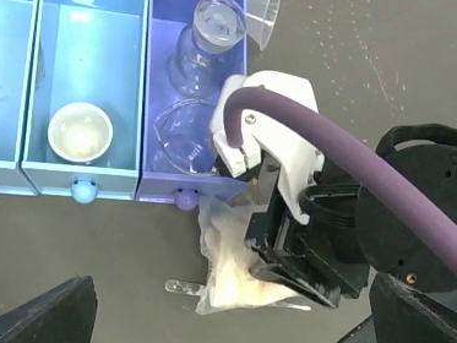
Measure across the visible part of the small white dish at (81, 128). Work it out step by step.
Real size ≈ 4.5 cm
Edge pixels: (48, 132), (112, 132)
Size in pixels = 112 − 48 = 64 px
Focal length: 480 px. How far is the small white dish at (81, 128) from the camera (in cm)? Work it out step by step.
Distance = focal length × real size ÷ size in pixels = 480 × 4.5 ÷ 64 = 33.8 cm
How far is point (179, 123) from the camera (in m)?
0.407
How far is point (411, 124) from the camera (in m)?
0.469
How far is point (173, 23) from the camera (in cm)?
42.3
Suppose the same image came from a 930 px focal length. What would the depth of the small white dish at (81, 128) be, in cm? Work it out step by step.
Distance = focal length × real size ÷ size in pixels = 930 × 4.5 ÷ 64 = 65.4 cm
